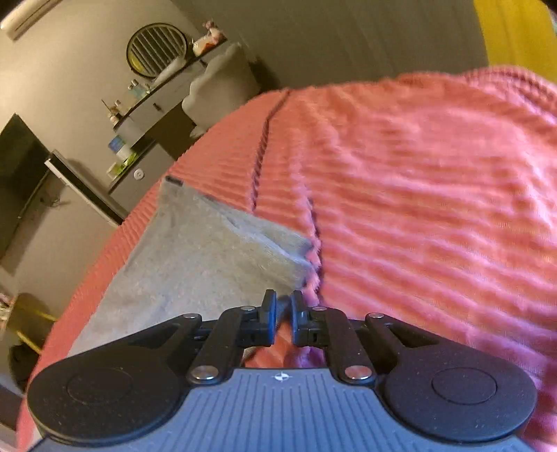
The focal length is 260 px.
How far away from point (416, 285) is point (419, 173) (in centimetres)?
9.2

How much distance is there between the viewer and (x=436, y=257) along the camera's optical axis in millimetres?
131

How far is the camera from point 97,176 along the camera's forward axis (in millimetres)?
1433

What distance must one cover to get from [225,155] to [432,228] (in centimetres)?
36.4

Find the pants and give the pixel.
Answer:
[195,257]

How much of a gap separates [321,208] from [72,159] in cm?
190.2

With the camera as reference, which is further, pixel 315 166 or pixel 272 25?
pixel 272 25

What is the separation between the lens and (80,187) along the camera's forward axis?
1.23 meters

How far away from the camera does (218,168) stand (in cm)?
40.2

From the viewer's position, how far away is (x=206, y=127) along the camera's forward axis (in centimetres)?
134.3

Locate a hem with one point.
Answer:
[244,225]

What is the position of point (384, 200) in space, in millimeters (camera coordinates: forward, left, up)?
(176, -74, 26)

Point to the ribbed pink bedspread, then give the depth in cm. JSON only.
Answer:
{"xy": [417, 209], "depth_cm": 15.7}

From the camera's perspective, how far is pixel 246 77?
127.4 cm

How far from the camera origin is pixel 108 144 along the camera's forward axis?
4.636 feet

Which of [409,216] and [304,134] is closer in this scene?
[409,216]

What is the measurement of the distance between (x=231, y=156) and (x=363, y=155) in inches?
9.76

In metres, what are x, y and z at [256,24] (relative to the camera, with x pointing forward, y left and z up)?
(1.107, 0.148, 1.217)

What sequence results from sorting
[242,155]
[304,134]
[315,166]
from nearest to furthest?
[315,166] < [304,134] < [242,155]

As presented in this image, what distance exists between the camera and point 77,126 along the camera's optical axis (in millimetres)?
1236
